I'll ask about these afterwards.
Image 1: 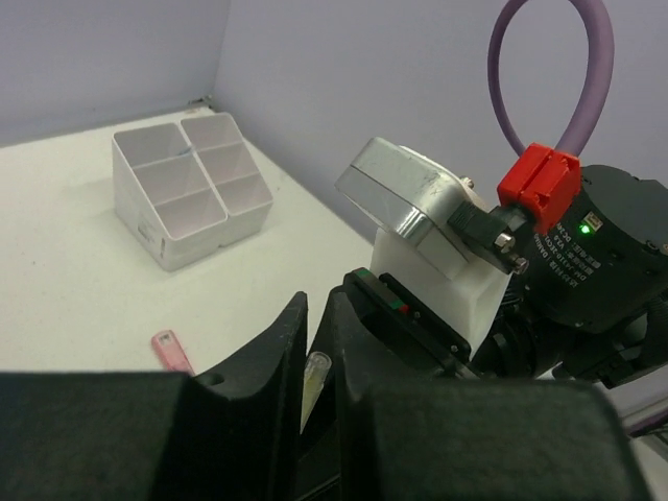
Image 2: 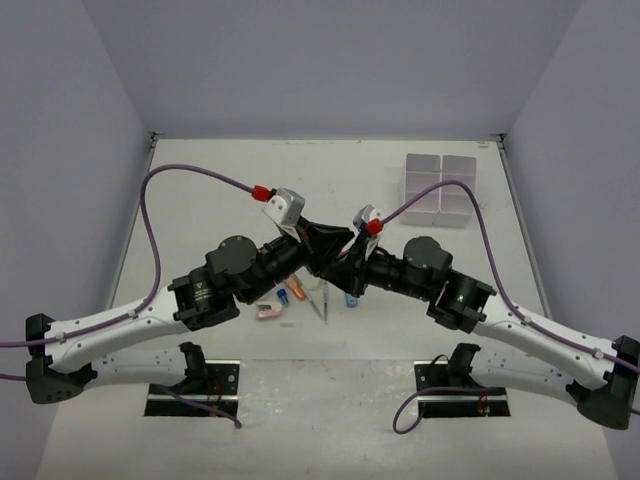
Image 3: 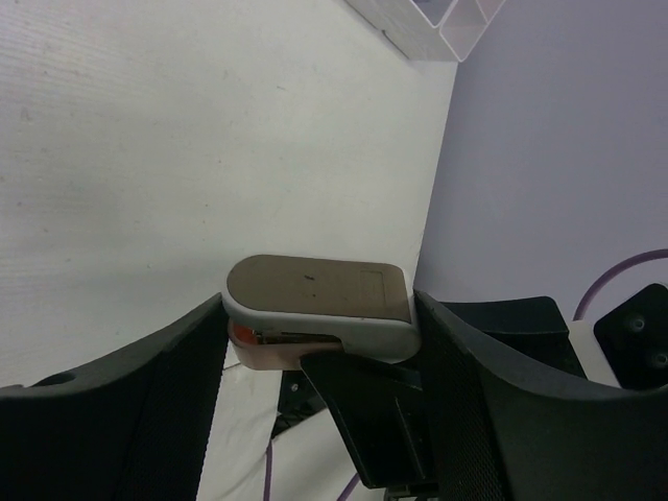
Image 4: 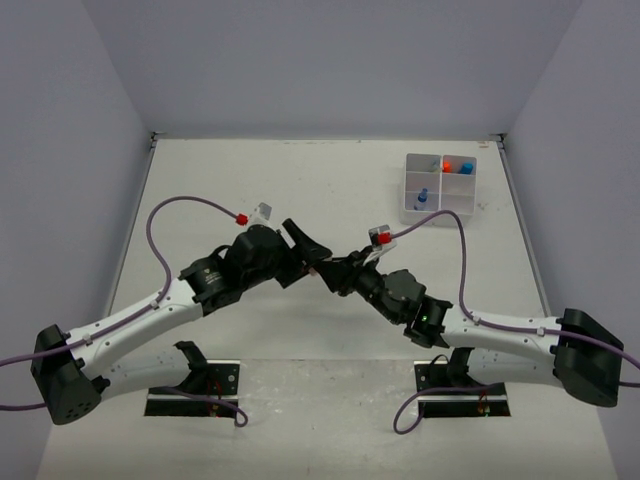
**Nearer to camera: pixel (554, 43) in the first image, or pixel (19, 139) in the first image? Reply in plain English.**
Between pixel (554, 43) in the first image and pixel (19, 139) in the first image, the lens is nearest to pixel (554, 43) in the first image.

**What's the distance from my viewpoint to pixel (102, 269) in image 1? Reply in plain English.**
The distance from the camera to pixel (102, 269) in image 1 is 0.533 meters.

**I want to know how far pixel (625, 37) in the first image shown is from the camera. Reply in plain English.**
The depth at pixel (625, 37) in the first image shown is 0.497 meters.

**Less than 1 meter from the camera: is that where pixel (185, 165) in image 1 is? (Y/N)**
Y

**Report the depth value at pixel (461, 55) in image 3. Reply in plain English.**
The distance from the camera to pixel (461, 55) in image 3 is 0.509 meters.

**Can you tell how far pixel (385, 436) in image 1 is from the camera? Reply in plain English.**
Looking through the camera, pixel (385, 436) in image 1 is about 0.034 meters away.

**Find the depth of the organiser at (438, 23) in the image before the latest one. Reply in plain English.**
The camera sees the organiser at (438, 23) in the image before the latest one at a depth of 0.429 meters.

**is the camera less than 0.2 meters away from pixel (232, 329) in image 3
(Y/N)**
Y

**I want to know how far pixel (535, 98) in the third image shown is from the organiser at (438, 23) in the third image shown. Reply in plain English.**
The segment joining pixel (535, 98) in the third image shown and the organiser at (438, 23) in the third image shown has a length of 0.305 meters.

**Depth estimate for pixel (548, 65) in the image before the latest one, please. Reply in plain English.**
Judging by eye, pixel (548, 65) in the image before the latest one is 0.637 meters from the camera.

